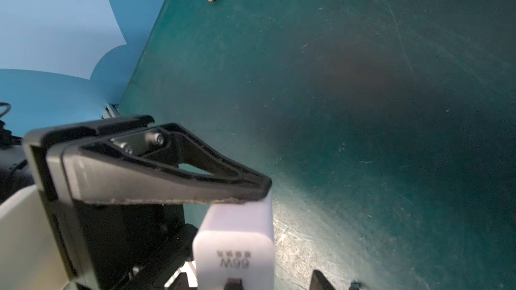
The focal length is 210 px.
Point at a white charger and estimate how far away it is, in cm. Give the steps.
Location: (233, 242)
Opposite edges: (196, 271), (273, 266)
Size in the image = √((273 − 196)² + (271 − 266)²) = 77 px
True size ≈ 2.8 cm
Depth = focal length × true size ÷ size in the image = 210 × 2.8 ÷ 77 = 7.6 cm
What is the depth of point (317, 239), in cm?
24.1
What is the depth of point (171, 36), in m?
0.459
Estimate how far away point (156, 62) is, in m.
0.483
